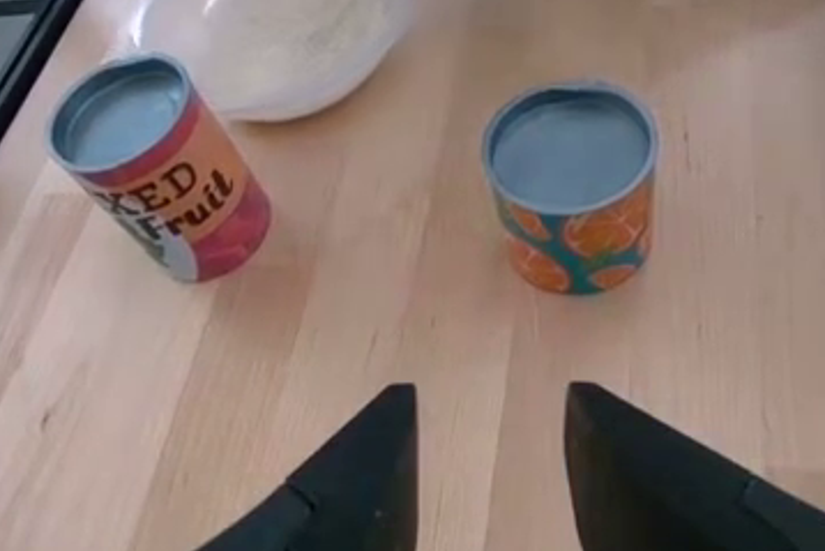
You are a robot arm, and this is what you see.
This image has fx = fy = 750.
Input: Would a robot that believes the orange-patterned can located at (x=570, y=187) is further left than the red-label can located at (x=162, y=169) in this view be mistaken?
A. yes
B. no
Output: A. yes
Input: To spot the red-label can located at (x=162, y=169) near the end of an edge-to-edge sweep of the photo, should the sweep begin at the left or right edge?
A. left
B. right
Output: B. right
Input: If you stood where the camera is, facing the same way, which way, left or right, would you turn your head to look straight at the orange-patterned can located at (x=570, y=187)?
A. left
B. right
Output: B. right
